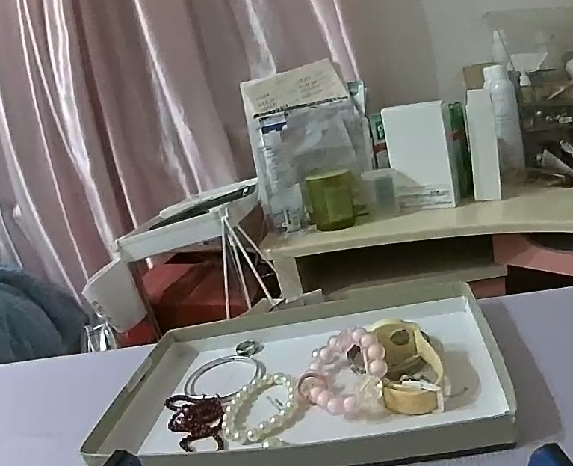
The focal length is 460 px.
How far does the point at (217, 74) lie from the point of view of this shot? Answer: Roughly 108.3 cm.
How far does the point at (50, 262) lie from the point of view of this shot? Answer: Roughly 124.0 cm.
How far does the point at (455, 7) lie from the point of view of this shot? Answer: Roughly 97.1 cm.
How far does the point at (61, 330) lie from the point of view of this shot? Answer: Roughly 119.0 cm.
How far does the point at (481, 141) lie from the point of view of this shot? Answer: Roughly 74.0 cm.
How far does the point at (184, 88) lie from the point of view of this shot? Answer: Roughly 104.6 cm.
